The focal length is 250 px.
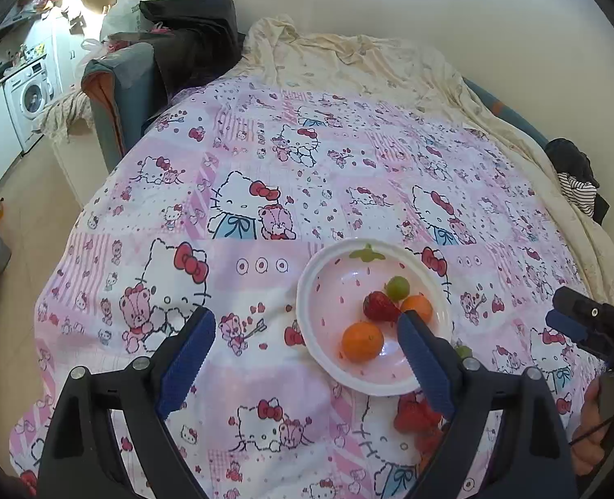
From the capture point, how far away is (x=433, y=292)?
303 mm

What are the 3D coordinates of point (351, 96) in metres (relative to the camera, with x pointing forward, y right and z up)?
(0.716, 0.148, 0.509)

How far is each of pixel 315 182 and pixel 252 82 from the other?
45.3 centimetres

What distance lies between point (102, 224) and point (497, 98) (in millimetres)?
1573

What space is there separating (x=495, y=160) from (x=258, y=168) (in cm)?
80.9

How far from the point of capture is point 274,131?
0.454 metres

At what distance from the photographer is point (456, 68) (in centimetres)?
102.0

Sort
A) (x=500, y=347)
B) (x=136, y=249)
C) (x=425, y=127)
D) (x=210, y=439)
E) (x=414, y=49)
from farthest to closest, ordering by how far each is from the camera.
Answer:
(x=414, y=49)
(x=425, y=127)
(x=500, y=347)
(x=136, y=249)
(x=210, y=439)

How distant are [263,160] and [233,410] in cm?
35.8

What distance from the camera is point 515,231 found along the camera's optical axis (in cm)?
43.0

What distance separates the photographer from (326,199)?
1.223ft

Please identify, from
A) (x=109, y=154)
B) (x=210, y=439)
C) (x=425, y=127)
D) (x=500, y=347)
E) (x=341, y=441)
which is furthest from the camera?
(x=425, y=127)

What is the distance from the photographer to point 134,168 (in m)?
0.277

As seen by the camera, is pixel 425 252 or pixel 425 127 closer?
pixel 425 252

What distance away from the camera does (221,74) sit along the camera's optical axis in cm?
77.5

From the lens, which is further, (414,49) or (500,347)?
(414,49)

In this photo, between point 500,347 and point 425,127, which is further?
point 425,127

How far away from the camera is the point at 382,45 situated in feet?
3.242

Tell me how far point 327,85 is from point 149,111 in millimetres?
652

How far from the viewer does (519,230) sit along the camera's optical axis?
17.13 inches

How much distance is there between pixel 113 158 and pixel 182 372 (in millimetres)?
466

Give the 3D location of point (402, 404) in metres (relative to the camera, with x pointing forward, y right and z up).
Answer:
(0.222, 0.104, -0.170)

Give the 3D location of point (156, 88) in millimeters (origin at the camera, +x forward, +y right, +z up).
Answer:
(367, -308, 327)
